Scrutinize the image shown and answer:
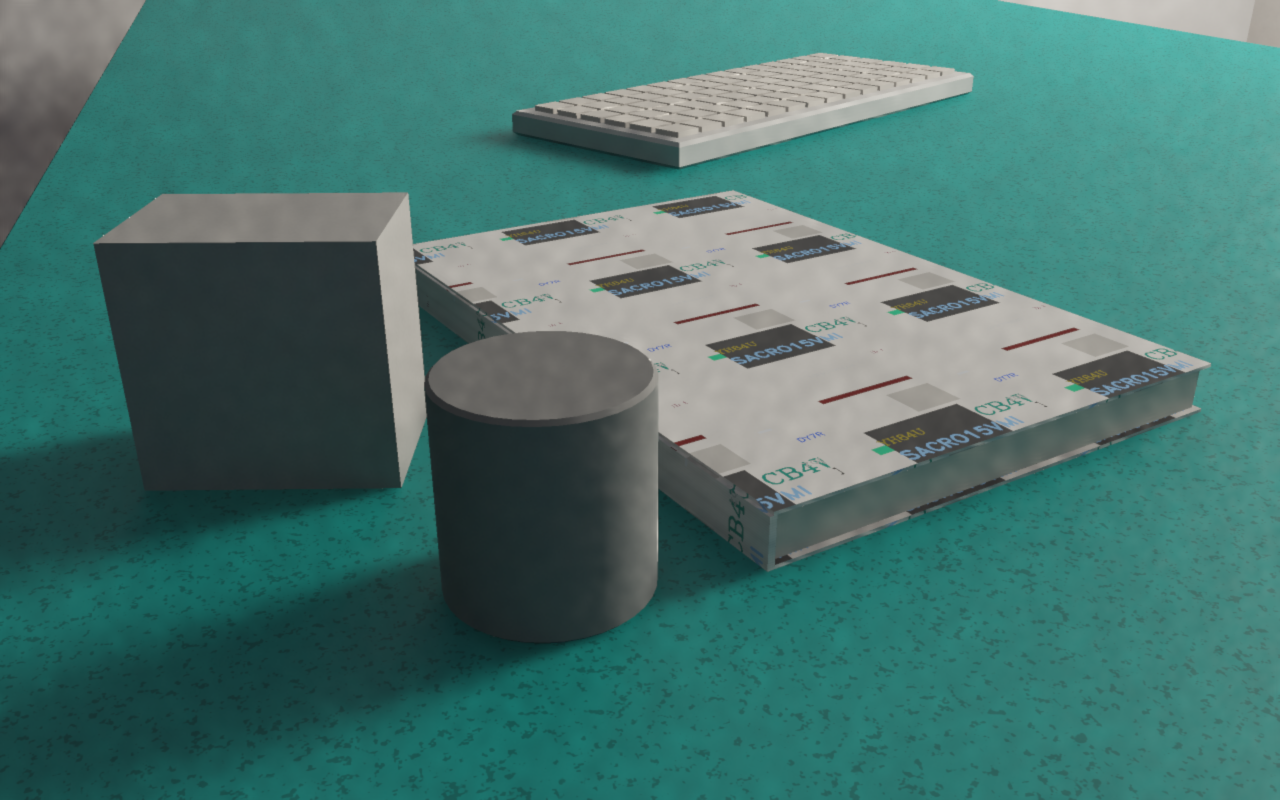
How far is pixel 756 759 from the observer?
20.2 centimetres

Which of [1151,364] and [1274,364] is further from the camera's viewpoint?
[1274,364]

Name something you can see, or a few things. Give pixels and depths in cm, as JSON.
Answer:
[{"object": "block", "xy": [268, 339], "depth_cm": 27.3}, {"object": "keyboard", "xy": [738, 108], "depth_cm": 65.9}]

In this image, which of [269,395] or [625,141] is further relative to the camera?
[625,141]

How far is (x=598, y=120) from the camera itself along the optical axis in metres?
0.636

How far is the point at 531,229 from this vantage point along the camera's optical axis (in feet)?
1.461

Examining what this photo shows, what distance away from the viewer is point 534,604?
22.7 cm

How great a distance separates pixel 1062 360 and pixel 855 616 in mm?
126

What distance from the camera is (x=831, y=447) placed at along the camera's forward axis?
0.910 feet

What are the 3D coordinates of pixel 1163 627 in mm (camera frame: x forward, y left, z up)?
(236, -107, -47)

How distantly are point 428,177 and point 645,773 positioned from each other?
436mm

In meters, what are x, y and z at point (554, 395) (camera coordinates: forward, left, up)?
(0.221, 0.016, 0.001)

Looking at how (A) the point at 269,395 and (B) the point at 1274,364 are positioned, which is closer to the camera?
(A) the point at 269,395

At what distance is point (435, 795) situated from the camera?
0.637 ft

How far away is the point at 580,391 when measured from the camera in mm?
223

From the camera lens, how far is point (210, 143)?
656 mm

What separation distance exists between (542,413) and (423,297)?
20.4 centimetres

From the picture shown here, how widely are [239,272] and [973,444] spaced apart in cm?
17.8
